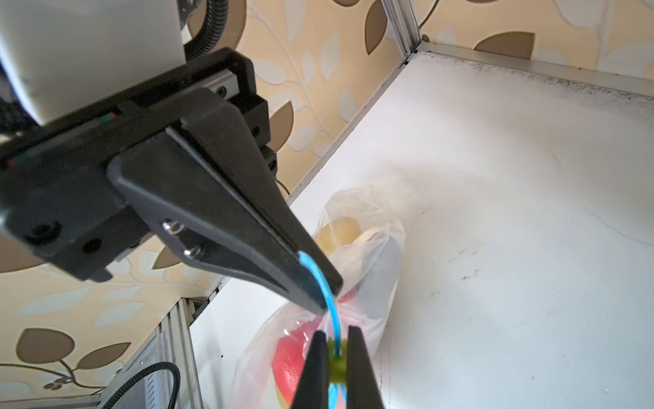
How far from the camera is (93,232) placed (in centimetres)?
9.8

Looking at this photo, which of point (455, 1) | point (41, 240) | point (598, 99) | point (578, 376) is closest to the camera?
point (41, 240)

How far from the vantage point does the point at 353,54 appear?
511 millimetres

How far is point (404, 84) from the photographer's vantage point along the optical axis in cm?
48.5

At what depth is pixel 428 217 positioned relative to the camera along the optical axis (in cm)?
35.6

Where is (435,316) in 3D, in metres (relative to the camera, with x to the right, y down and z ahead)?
(0.129, 0.124, 0.304)

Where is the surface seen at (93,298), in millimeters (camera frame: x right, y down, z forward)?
(-428, 161, 493)

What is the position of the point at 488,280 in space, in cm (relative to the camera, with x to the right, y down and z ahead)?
(18.4, 8.1, 28.8)

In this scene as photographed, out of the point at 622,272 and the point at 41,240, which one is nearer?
the point at 41,240

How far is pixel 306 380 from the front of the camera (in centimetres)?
7.4

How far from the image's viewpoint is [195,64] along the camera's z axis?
0.113 meters

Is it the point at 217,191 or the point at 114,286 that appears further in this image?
the point at 114,286

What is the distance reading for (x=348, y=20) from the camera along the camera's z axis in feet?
1.545

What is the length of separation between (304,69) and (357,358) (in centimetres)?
48.9

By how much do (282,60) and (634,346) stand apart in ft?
1.773

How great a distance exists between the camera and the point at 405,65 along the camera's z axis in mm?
525

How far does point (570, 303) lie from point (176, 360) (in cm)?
62.7

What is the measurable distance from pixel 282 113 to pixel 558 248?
0.454m

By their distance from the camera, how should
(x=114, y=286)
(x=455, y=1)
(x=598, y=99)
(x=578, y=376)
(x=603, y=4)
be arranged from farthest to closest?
1. (x=114, y=286)
2. (x=455, y=1)
3. (x=598, y=99)
4. (x=603, y=4)
5. (x=578, y=376)

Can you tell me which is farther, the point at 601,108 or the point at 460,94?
the point at 460,94

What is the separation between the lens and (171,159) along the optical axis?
8.6 centimetres

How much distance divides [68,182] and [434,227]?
0.349m

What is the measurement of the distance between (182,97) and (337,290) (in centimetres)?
8.9
